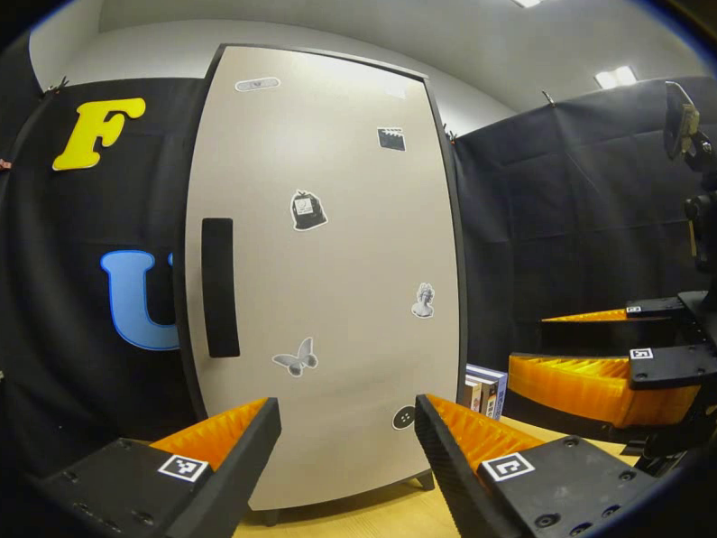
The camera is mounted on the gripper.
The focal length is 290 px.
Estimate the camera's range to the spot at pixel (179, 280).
27.4 centimeters.
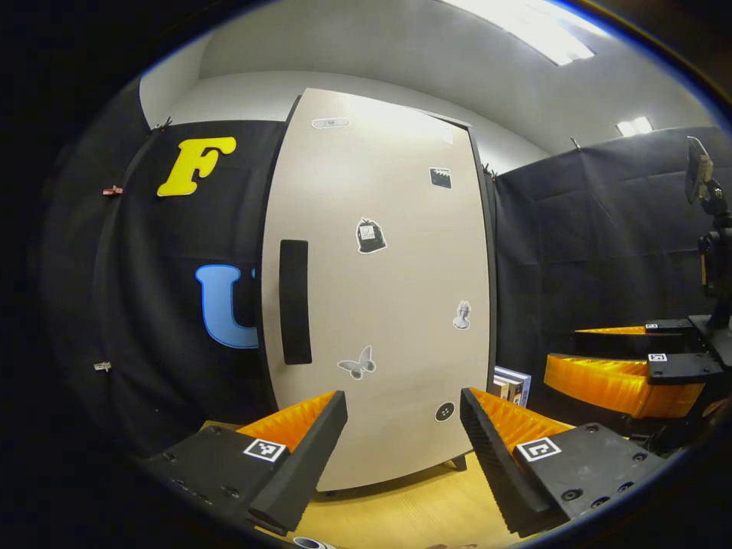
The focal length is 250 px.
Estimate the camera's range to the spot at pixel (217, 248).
70.9 centimeters.
